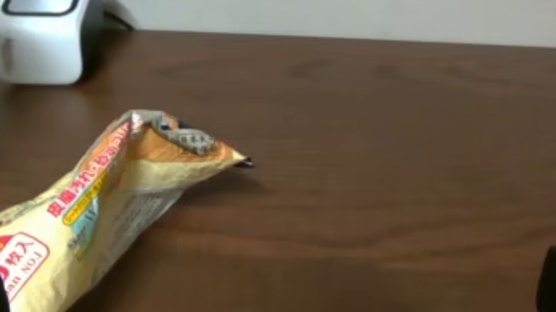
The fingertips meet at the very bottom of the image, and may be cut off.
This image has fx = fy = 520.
Question: Report the distance the yellow snack bag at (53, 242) lies ahead of the fingertips along the gripper's heading. Answer in centimeters.
Answer: 11.6

Question: Is the gap between the fingertips and the white barcode scanner smaller than 20 cm? Return a boolean.
Answer: false

Question: Which direction, left or right, aligns the end effector with the yellow snack bag?
Answer: left

